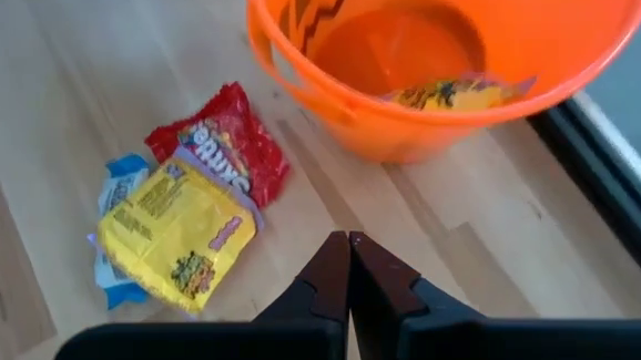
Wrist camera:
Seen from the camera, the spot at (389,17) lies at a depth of 247mm.
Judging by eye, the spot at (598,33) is 128mm from the camera.
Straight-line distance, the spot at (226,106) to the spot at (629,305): 266mm.
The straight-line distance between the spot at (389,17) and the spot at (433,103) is 103mm.
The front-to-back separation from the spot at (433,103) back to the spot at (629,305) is 31mm.
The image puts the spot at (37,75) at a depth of 252mm.
